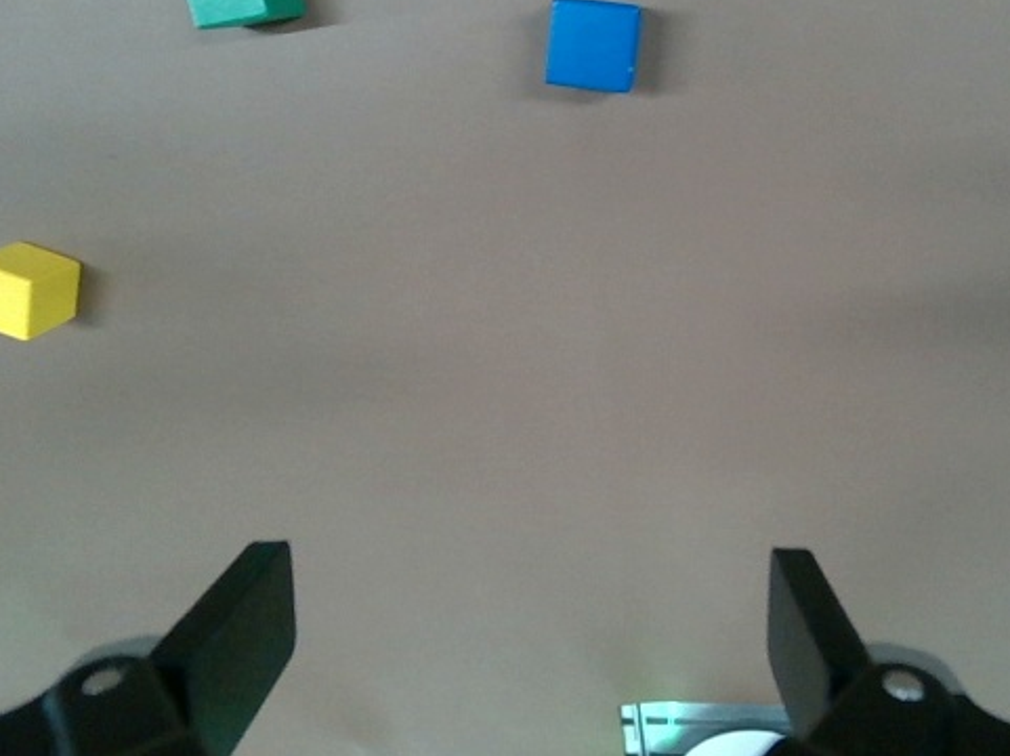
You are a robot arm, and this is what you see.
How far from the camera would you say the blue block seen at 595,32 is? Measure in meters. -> 0.467 m
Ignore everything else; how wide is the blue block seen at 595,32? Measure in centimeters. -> 5.1 cm
